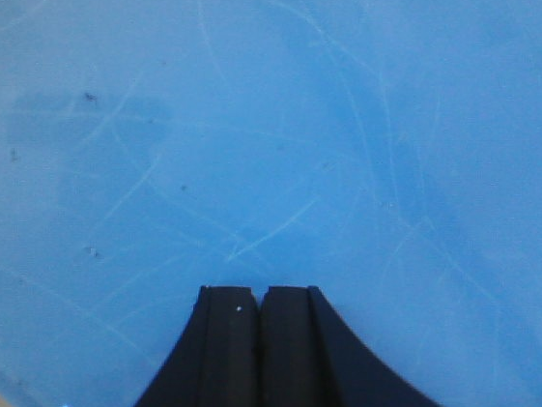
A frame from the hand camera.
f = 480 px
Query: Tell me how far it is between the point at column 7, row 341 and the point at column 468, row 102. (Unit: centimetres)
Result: 13.9
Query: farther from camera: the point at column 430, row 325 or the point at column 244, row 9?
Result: point at column 430, row 325
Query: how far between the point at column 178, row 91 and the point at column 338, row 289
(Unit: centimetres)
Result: 6.9
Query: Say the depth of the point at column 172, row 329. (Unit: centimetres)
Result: 12.9
